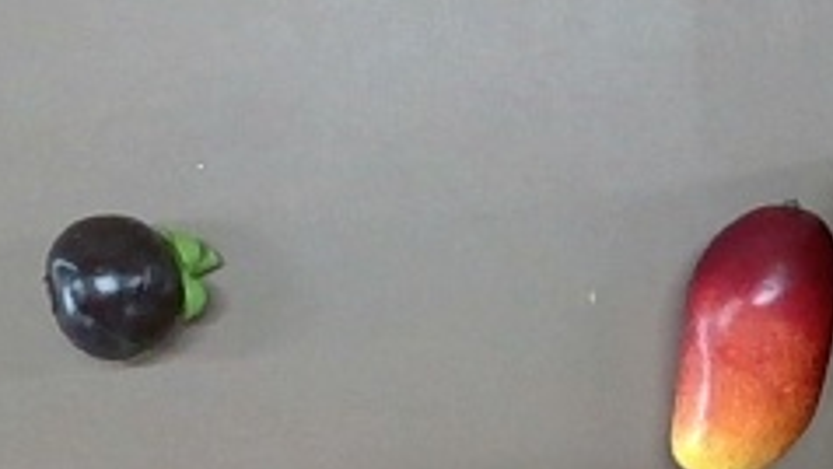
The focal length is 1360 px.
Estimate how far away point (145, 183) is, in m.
0.612
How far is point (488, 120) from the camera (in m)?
0.606
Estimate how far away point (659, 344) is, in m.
0.614
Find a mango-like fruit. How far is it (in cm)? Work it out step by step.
Location: (764, 278)
Edge pixels: (684, 335), (830, 351)
Apparent size = sqrt((830 - 684)**2 + (351 - 335)**2) = 147 px
Real size ~ 6.1 cm
Depth = focal length * real size / apparent size = 1360 * 6.1 / 147 = 56.4 cm
